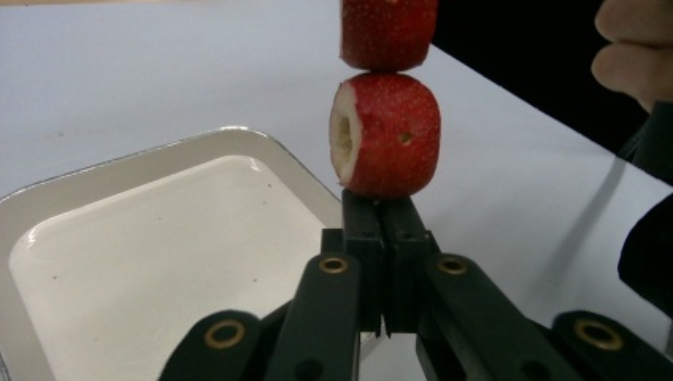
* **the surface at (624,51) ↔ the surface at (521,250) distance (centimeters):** 16
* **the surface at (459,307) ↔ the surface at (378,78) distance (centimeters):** 6
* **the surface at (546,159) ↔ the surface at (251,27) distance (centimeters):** 33
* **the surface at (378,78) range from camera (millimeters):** 90
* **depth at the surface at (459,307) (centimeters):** 6
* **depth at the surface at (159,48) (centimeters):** 30
